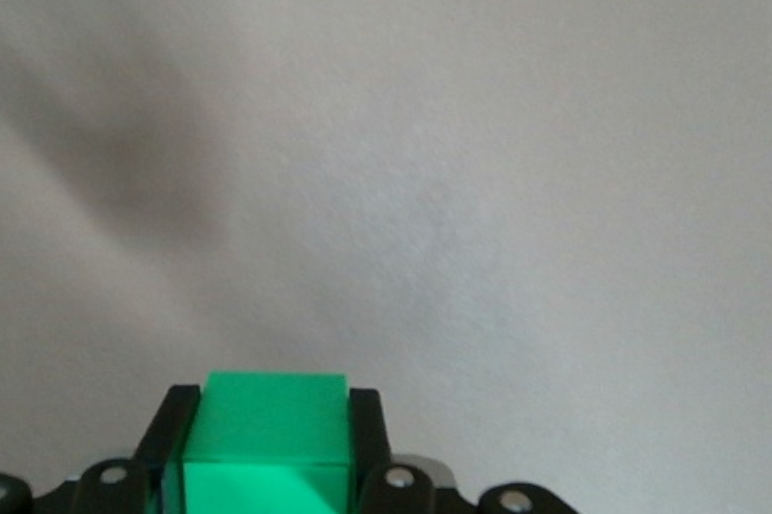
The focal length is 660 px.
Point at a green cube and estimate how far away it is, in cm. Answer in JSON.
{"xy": [268, 462], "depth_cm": 12.7}
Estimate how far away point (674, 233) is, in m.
0.270
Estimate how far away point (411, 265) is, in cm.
25.7
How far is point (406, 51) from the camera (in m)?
0.222
